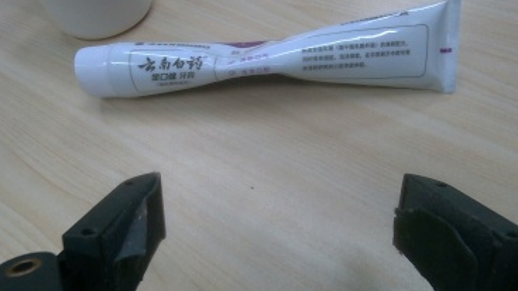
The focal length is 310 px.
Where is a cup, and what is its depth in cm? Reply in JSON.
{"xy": [92, 19], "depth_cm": 19.5}
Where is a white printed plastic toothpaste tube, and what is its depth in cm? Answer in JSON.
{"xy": [393, 50], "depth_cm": 14.9}
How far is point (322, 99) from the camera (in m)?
0.167
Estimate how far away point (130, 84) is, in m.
0.160
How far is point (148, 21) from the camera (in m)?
0.215
